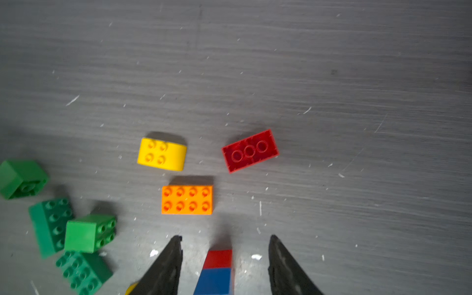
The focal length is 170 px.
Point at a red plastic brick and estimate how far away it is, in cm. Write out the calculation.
Pixel: (256, 149)
Edges: (225, 160), (275, 141)
Span in pixels = √((275 - 225)² + (160 - 141)²) = 53 px
Actual span ≈ 6.2 cm
Depth = focal length × actual span / span in pixels = 170 × 6.2 / 53 = 19.9 cm
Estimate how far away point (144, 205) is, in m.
0.223
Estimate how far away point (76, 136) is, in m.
0.243
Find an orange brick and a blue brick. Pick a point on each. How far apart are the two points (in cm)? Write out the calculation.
Orange brick: pixel (184, 199), depth ≈ 19.9 cm
Blue brick: pixel (213, 284), depth ≈ 15.0 cm
Offset across the image ≈ 7.1 cm
Depth offset = 19.9 - 15.0 = 4.9 cm
Distance = √(offset across the image² + depth offset²) = √(7.1² + 4.9²) = 8.6 cm
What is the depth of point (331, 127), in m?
0.209
